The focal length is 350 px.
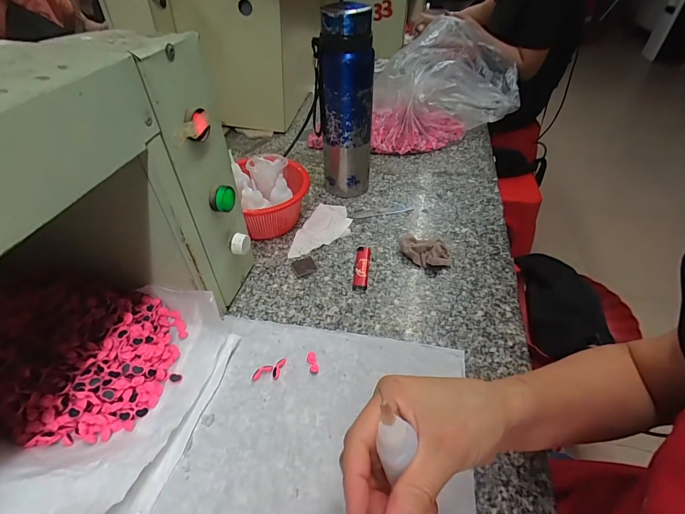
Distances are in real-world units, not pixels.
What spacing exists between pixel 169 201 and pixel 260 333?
0.187 meters

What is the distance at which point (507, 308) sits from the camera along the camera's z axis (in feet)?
1.474

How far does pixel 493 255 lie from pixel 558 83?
3.915 feet

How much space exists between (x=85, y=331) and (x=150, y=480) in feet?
0.519

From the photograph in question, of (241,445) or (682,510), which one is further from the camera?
(241,445)

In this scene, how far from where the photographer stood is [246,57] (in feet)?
2.432

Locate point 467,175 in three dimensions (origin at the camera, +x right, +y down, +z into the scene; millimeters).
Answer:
(241, -157, 685)

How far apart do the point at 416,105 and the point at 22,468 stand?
770 millimetres

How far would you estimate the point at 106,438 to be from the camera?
1.038 ft

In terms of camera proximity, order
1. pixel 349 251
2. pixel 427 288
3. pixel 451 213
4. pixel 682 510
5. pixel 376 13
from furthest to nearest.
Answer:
1. pixel 376 13
2. pixel 451 213
3. pixel 349 251
4. pixel 427 288
5. pixel 682 510

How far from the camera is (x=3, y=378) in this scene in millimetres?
323

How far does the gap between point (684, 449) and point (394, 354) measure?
24.0 centimetres

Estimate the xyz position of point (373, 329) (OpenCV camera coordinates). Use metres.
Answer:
(0.038, 0.087, 0.428)

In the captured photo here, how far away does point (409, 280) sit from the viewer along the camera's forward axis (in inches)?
19.05

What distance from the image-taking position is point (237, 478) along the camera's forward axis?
311mm

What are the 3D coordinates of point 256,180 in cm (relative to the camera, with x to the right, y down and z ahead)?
(-13.3, -11.8, 55.1)

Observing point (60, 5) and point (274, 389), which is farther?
point (60, 5)

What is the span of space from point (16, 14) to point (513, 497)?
5.135 ft

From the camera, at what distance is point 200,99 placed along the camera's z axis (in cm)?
80.3

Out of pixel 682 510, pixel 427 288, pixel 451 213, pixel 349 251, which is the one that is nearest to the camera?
pixel 682 510

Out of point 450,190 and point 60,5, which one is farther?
point 60,5

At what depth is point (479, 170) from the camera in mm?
699

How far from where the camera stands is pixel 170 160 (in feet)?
0.981
